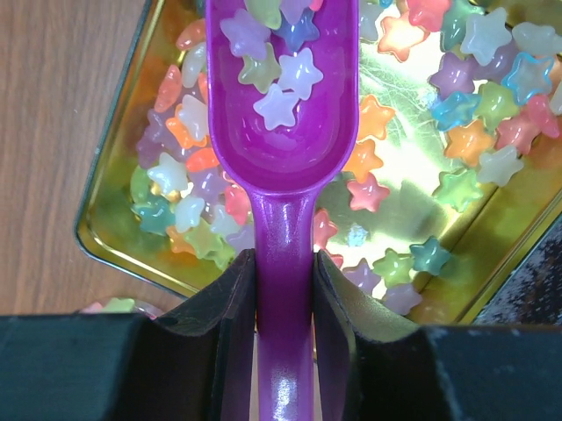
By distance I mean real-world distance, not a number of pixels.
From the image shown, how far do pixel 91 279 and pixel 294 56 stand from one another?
0.600ft

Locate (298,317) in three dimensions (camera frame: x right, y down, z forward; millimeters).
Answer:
(4, 36, 122)

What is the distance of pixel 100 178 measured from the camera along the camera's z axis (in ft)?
0.495

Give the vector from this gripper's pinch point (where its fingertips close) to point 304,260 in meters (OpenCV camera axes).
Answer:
(0.007, -0.002, -0.029)

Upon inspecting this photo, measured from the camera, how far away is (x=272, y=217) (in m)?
0.117

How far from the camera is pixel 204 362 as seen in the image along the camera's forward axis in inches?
2.07

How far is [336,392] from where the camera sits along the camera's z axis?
6.4 centimetres

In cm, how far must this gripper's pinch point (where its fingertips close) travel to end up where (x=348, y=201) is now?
5.3

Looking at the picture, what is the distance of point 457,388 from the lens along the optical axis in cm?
3.0

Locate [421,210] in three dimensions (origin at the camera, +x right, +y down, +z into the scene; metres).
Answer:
(0.071, -0.003, 0.184)

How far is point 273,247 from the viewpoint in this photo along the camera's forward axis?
0.119 meters

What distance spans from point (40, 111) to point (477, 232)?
0.242 m

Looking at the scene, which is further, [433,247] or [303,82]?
[433,247]

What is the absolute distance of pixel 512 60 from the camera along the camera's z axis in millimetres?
153

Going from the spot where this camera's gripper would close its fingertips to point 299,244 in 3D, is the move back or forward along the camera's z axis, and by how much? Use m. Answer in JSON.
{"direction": "back", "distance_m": 0.030}

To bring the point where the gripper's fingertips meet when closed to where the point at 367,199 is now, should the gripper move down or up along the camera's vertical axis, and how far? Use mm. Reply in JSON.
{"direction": "up", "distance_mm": 26}

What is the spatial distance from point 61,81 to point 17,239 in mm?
103

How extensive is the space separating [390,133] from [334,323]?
12.4cm

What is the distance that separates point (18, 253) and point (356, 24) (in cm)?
23.3

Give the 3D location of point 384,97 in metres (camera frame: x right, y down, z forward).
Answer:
(0.047, -0.058, 0.168)

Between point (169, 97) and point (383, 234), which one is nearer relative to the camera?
point (169, 97)

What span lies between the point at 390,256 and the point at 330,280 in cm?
9.3

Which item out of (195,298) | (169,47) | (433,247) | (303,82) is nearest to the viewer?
(195,298)

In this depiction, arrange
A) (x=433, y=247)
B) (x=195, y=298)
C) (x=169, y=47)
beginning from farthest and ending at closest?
(x=433, y=247), (x=169, y=47), (x=195, y=298)

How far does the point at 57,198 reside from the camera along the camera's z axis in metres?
0.200

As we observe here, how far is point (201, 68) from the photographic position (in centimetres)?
16.2

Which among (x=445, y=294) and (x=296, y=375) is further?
(x=445, y=294)
